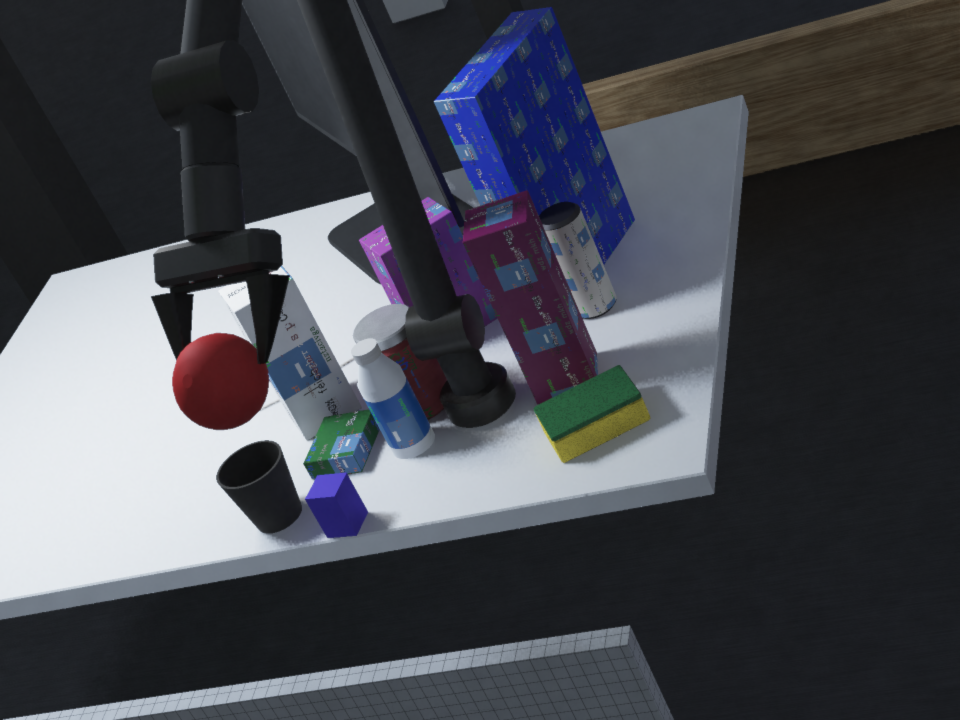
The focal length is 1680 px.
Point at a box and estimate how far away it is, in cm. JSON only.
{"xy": [529, 295], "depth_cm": 176.6}
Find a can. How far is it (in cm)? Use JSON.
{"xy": [578, 259], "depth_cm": 189.5}
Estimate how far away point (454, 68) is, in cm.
426.0
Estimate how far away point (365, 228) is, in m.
2.327
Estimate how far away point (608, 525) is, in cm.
260.1
